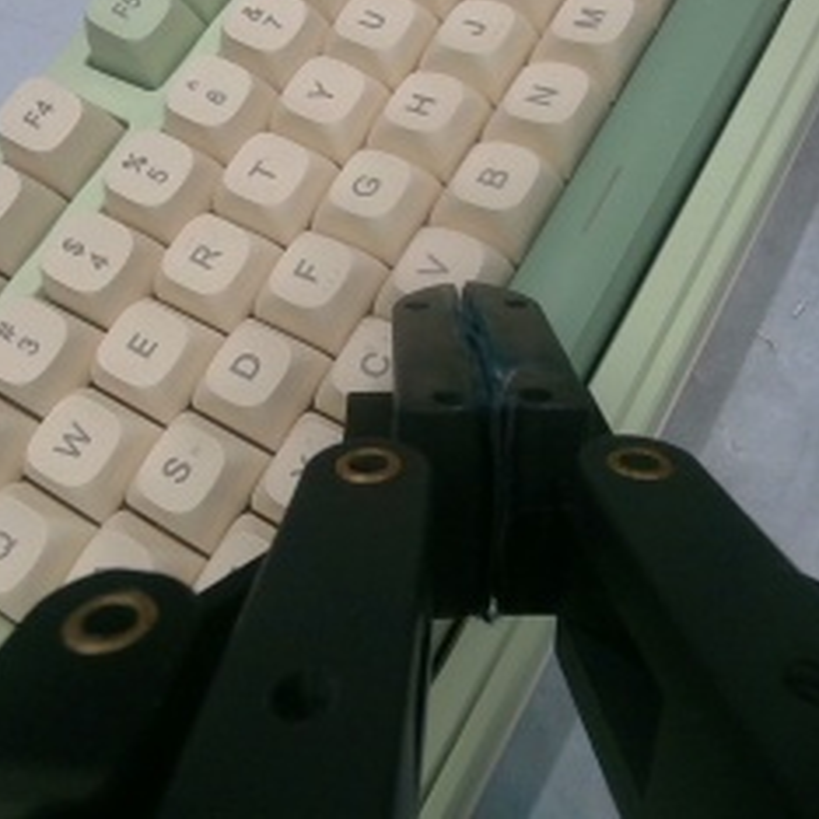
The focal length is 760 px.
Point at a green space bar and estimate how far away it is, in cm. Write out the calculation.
Pixel: (596, 243)
Edge pixels: (600, 130), (692, 181)
Span in the image = sqrt((692 - 600)^2 + (181 - 130)^2) = 105 px
Physical span ≈ 1.8 cm
Depth = focal length * physical span / span in the image = 760 * 1.8 / 105 = 13.0 cm
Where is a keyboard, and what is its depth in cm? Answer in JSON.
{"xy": [292, 148], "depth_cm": 13.5}
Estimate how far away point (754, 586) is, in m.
0.061
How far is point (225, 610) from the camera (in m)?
0.069
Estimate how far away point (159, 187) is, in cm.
13.4
